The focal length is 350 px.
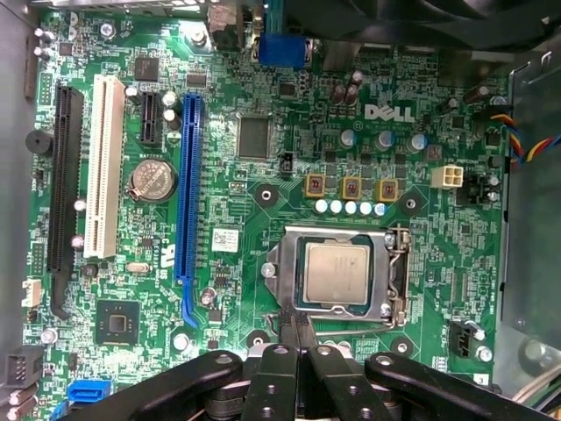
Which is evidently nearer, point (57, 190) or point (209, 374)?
point (209, 374)

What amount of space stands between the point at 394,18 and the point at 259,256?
11.9 centimetres

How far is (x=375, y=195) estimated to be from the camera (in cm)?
17.7

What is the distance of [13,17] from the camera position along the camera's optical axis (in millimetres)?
168

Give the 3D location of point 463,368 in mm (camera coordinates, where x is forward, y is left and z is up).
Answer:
(181, -97, -80)

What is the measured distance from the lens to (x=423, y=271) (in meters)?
0.18

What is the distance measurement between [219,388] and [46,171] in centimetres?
14.5

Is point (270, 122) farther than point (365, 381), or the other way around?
point (270, 122)

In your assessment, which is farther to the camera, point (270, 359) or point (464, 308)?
point (464, 308)

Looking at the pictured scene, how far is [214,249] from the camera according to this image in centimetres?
17.7

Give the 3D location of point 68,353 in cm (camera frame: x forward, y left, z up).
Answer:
(17.5, 10.7, -7.0)

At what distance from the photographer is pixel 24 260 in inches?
6.85

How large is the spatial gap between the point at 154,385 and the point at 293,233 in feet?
0.33

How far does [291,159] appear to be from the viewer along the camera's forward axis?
6.76 inches

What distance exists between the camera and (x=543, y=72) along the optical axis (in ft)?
0.56

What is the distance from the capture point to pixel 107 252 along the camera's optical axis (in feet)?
0.55

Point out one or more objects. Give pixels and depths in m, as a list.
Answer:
- socket (338,276): 0.174 m
- green motherboard (264,149): 0.178 m

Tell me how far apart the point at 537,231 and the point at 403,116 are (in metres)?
0.09
